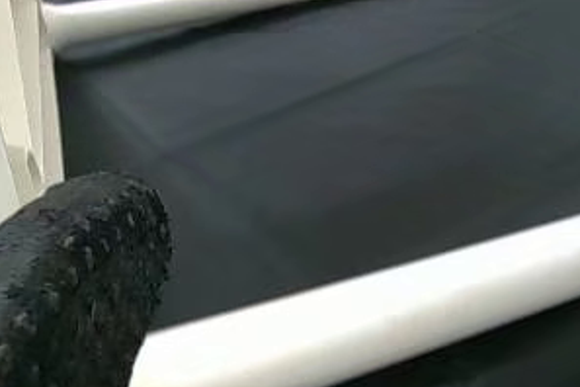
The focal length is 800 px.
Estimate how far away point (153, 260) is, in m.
0.10
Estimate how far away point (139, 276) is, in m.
0.09
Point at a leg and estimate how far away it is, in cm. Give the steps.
Location: (409, 305)
Endpoints: (355, 280), (386, 366)
Apparent size = √((386 − 355)² + (366 − 280)²) = 91 px
Physical size ≈ 3.2 cm
Distance from the camera = focal length × physical size / apparent size = 800 × 3.2 / 91 = 28.1 cm
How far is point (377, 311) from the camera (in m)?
0.28
